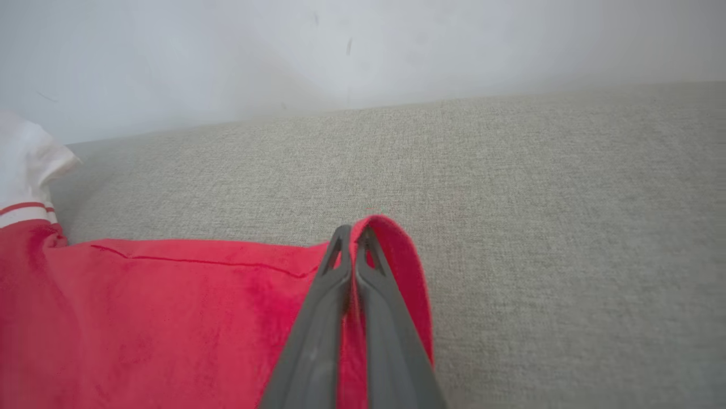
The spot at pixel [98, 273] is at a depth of 6in.
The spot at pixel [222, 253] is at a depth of 6in.
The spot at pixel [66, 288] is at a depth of 6in.
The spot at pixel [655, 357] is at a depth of 3in.
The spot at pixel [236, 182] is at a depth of 8in.
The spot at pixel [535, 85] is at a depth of 12in.
